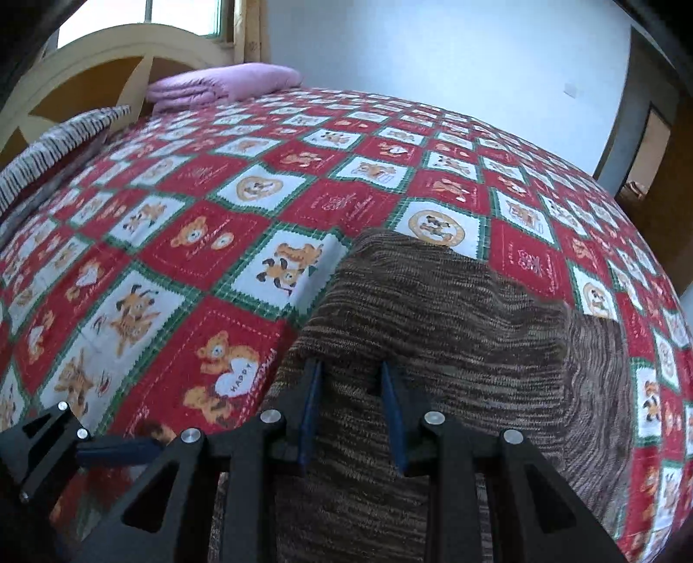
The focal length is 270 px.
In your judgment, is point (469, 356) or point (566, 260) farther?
point (566, 260)

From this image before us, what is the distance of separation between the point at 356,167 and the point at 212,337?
0.855ft

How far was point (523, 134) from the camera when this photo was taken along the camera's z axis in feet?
4.212

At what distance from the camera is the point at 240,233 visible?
0.212 m

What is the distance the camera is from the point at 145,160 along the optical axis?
1.062 ft

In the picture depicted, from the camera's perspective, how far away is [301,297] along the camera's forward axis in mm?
168

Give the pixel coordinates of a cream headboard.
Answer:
[108,56]

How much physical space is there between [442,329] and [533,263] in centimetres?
16.2

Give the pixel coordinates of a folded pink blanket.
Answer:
(225, 82)

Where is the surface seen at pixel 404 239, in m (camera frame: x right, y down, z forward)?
(0.032, -0.034, 0.150)

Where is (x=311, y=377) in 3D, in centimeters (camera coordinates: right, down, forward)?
(-1.4, 3.0, 9.8)

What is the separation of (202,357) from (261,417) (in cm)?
8.8

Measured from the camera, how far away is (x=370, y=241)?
0.154 meters

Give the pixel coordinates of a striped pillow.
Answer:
(56,139)

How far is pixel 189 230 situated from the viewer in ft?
0.682

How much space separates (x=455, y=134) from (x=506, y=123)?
140.3 cm

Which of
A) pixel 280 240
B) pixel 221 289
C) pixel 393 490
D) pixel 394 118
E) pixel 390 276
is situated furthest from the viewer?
pixel 394 118

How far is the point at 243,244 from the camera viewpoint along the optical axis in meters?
0.203

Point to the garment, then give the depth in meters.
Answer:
(455, 312), 0.117 meters

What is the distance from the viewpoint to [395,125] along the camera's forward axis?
0.459m

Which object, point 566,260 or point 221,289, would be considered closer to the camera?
point 221,289
